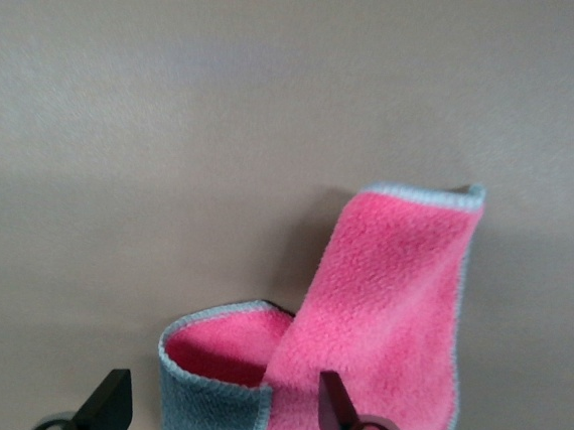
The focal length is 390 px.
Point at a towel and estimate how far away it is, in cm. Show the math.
Pixel: (242, 365)
Endpoints: (163, 333), (455, 333)
Apparent size = 455 − 163 = 292 px
True size ≈ 13.4 cm
Depth = focal length × true size / apparent size = 390 × 13.4 / 292 = 17.9 cm
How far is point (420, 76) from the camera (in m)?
0.165
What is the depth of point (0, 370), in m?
0.193
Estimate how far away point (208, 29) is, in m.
0.164
